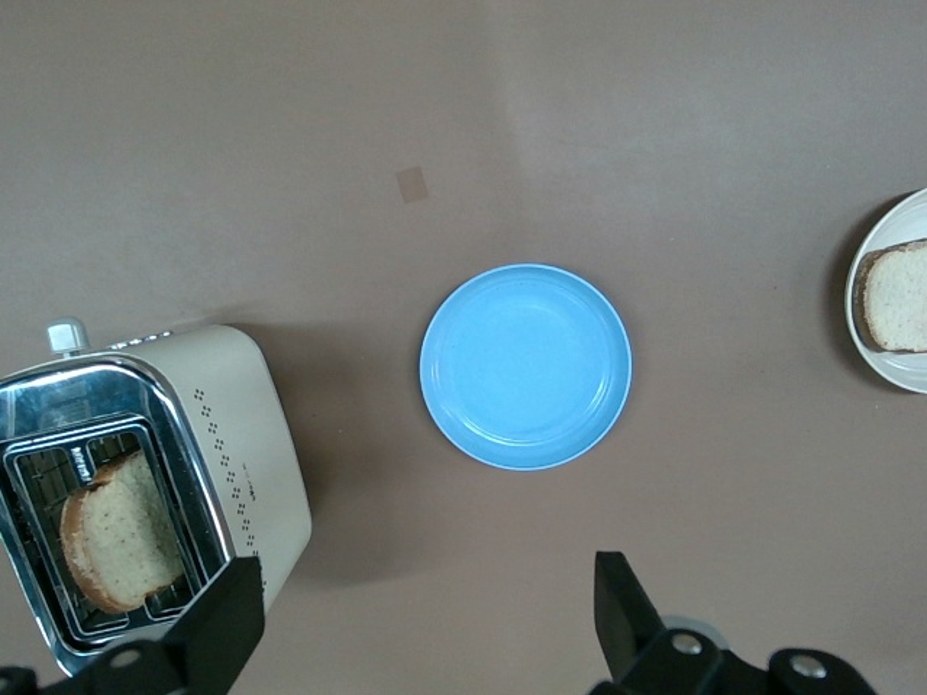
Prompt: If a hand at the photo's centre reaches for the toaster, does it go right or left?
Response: Left

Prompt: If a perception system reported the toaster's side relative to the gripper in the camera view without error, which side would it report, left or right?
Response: Left

